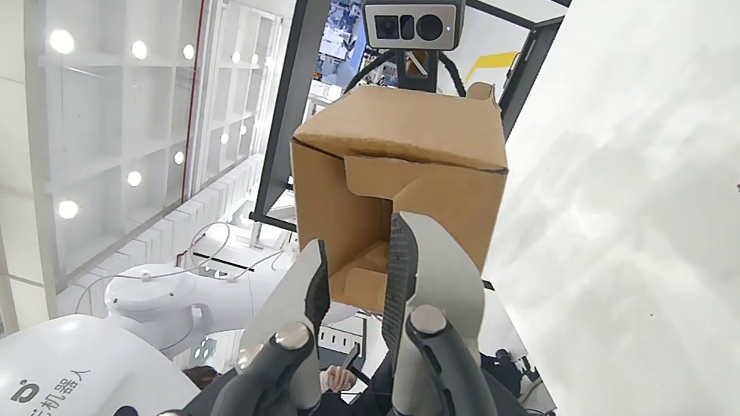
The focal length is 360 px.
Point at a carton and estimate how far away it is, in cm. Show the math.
Position in the image: (382, 151)
Endpoints: (296, 205), (503, 186)
Size in pixels = sqrt((503 - 296)**2 + (205 - 186)**2) = 208 px
Actual size ~ 8.4 cm
Depth = focal length * actual size / size in pixels = 360 * 8.4 / 208 = 14.5 cm
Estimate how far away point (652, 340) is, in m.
0.266
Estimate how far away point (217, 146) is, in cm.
527.7
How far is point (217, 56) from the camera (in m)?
4.692
